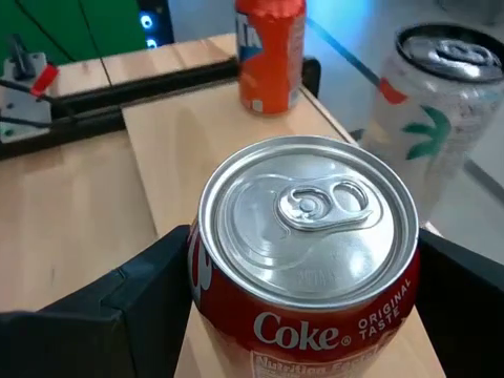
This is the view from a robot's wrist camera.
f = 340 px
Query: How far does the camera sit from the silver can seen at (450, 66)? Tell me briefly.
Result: It's roughly 14.9 cm from the lens.
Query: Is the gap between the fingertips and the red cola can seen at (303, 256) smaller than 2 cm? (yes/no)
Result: no
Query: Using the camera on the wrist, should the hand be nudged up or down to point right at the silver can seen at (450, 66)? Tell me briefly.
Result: Up, in the camera frame.
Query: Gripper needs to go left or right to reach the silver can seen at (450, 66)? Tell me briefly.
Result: Confirmed: right.
